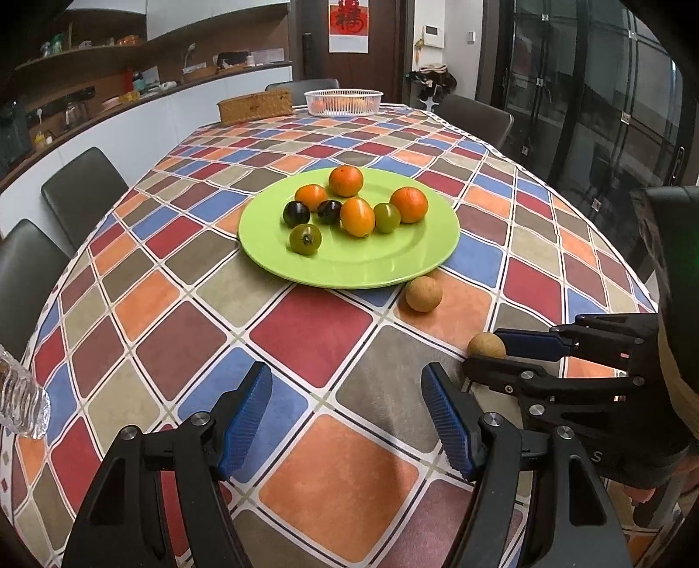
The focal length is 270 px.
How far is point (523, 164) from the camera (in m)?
1.31
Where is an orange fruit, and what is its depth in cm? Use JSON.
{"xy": [411, 202], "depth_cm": 24.6}
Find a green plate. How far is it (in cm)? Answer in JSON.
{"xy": [345, 261], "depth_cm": 22.8}
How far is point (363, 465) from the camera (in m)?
0.13
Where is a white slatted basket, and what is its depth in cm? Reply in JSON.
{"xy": [328, 103], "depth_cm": 66.9}
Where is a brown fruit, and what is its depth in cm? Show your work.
Location: (423, 292)
Endpoints: (423, 276), (423, 312)
Size in the image = 312 - 276 = 36 px
Real size ≈ 2.6 cm
Distance = focal length · real size / size in the image = 270 · 2.6 / 36 = 19.5 cm
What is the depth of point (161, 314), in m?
0.20
